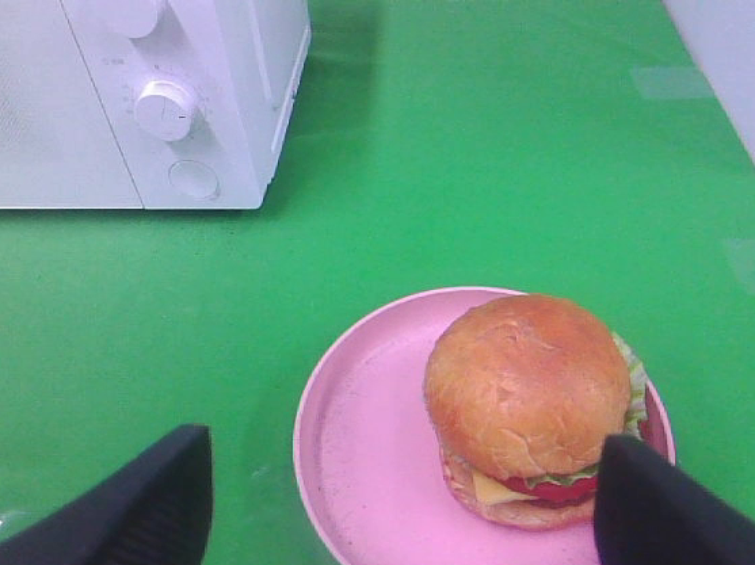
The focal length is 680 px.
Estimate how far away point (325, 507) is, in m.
0.37
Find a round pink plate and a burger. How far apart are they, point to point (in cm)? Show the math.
Round pink plate: pixel (370, 476), depth ≈ 38.3 cm
Burger: pixel (526, 392), depth ≈ 30.8 cm
Difference across the image ≈ 9.5 cm
Depth difference = 38.3 - 30.8 = 7.5 cm
Total distance = √(difference across the image² + depth difference²) = √(9.5² + 7.5²) = 12.1 cm
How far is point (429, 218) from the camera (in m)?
0.54
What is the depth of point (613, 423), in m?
0.32
